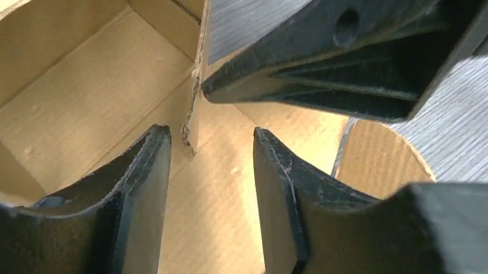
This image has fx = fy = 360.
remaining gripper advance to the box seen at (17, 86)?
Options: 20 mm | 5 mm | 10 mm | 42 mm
42 mm
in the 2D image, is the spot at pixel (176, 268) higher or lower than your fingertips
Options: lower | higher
lower
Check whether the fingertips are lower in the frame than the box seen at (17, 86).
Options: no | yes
yes
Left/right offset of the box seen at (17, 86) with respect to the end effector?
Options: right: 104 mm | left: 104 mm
left: 104 mm
